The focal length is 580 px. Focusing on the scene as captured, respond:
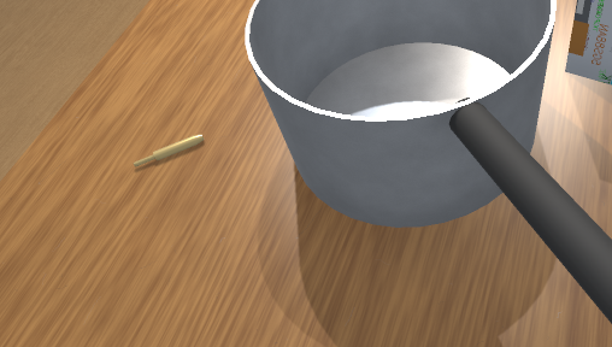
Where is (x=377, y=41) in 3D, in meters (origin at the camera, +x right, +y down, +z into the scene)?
(0.064, -0.117, 0.506)

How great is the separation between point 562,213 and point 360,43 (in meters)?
0.307

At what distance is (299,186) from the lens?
444mm

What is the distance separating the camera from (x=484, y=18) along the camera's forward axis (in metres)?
0.449

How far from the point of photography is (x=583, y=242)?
0.220 m

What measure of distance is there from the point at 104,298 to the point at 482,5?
1.168ft

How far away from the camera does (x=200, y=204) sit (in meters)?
0.456

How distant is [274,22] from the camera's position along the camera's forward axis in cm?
42.6

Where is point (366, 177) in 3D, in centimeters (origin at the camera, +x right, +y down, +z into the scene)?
(3.8, 0.3, 36.0)

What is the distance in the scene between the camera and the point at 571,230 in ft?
0.743

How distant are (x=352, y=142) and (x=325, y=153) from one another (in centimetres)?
2.9

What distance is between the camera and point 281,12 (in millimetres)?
431

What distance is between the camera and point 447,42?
1.623 ft
